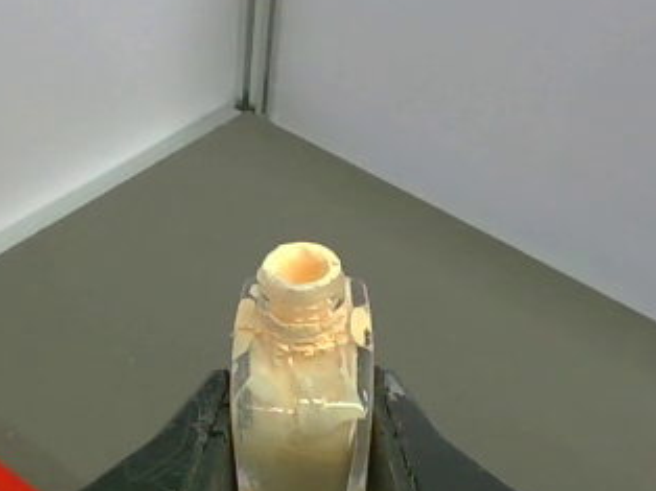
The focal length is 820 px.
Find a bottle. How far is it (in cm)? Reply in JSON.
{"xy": [303, 316], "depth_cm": 11.3}
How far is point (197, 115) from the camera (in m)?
0.807
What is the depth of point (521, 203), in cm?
72.4
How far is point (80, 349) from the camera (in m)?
0.574
